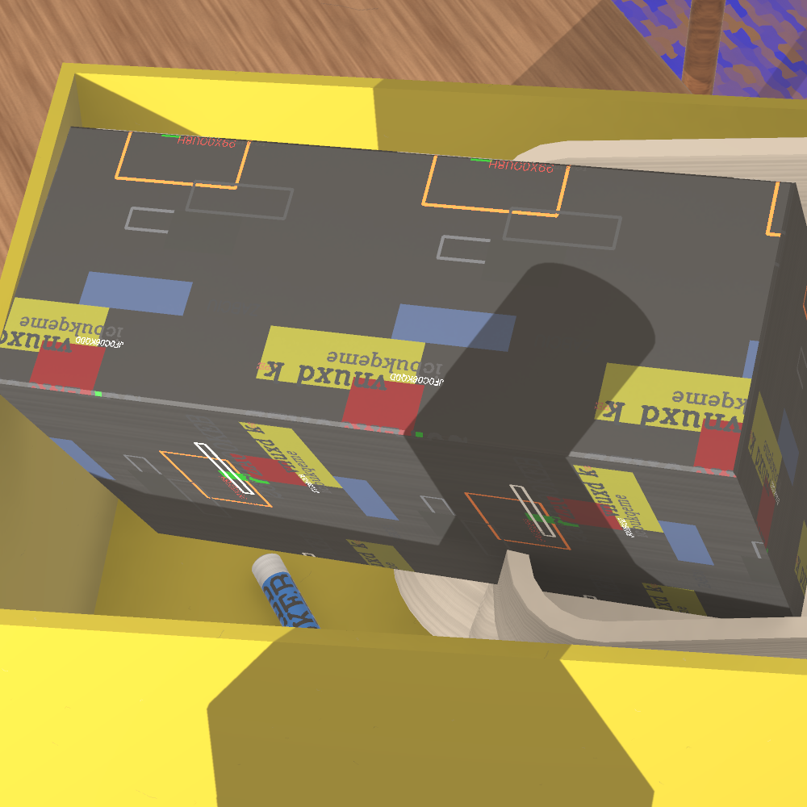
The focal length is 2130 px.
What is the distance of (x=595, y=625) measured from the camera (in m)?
0.501

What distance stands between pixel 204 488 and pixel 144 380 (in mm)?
58

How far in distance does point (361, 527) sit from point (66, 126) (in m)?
0.164

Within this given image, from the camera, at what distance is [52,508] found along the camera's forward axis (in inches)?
24.35

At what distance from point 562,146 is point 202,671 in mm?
169

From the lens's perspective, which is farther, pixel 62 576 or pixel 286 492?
pixel 62 576

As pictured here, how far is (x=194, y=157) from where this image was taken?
0.492 metres

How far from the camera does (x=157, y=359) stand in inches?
18.61

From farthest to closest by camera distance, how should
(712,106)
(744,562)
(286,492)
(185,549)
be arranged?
1. (185,549)
2. (712,106)
3. (286,492)
4. (744,562)

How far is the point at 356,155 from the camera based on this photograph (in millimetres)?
479

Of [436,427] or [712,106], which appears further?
[712,106]

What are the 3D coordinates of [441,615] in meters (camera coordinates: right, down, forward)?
(0.011, 0.064, 0.642)

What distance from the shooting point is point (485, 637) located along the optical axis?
1.935 feet

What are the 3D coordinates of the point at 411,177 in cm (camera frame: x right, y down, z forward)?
(0.2, -5.0, 47.2)

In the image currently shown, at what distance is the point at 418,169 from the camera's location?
47.3 cm

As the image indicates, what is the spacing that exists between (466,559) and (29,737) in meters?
0.115

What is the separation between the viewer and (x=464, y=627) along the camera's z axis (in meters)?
0.638
